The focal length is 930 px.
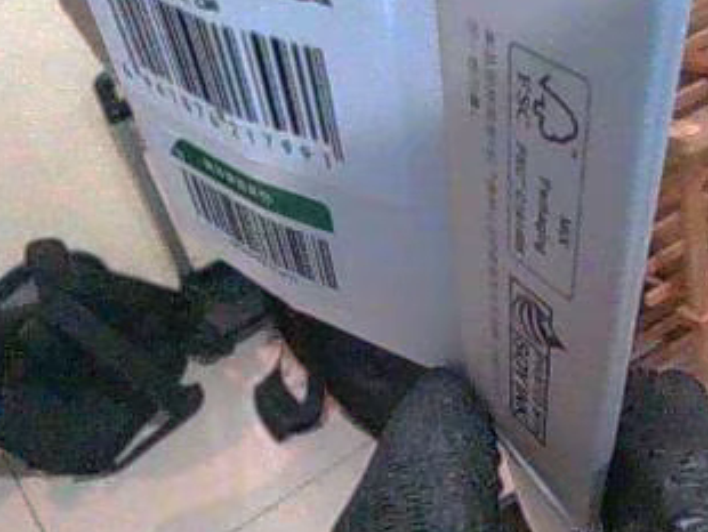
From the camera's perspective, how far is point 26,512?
126.1cm

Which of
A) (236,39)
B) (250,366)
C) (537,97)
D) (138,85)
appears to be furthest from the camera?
(250,366)

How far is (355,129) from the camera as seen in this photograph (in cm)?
9.1

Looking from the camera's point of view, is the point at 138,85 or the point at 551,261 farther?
the point at 138,85

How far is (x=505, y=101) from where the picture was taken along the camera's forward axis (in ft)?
0.226

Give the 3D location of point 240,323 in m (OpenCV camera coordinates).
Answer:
(-0.166, 0.087, 1.418)

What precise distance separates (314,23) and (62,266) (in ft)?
3.937

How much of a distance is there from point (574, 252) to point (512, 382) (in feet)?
0.078

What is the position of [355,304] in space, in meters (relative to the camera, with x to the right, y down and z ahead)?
(0.000, 0.005, 0.113)

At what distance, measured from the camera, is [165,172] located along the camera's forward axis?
132 millimetres

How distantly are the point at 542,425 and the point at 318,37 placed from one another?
41mm

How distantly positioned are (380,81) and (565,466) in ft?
0.127

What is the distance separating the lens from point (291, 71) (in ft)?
0.303

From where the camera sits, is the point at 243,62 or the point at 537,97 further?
the point at 243,62

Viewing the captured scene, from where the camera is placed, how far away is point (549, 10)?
0.061m

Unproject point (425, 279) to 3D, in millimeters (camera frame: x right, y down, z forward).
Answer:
(8, 2, 98)

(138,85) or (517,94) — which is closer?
(517,94)

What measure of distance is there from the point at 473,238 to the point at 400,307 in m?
0.024

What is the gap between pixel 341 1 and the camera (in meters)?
0.081

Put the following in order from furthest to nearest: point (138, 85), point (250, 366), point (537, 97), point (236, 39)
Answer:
point (250, 366), point (138, 85), point (236, 39), point (537, 97)

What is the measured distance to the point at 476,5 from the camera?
6.9 cm

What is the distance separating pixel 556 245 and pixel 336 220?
39 millimetres

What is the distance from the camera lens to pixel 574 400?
76mm
